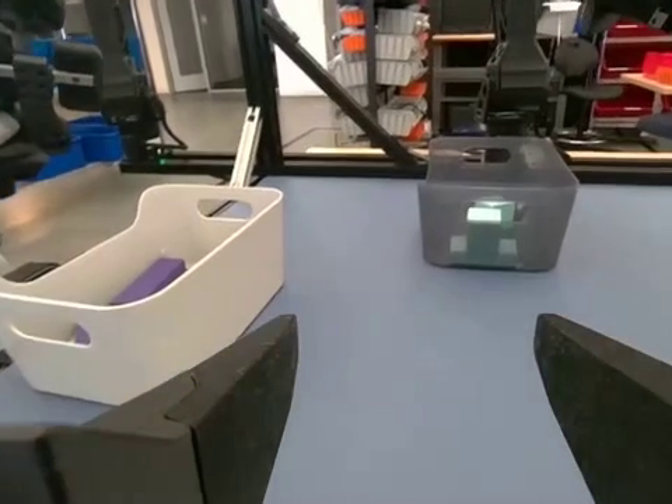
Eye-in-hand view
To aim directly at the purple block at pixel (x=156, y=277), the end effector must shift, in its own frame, down.
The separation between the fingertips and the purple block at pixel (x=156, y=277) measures 34.8 centimeters.
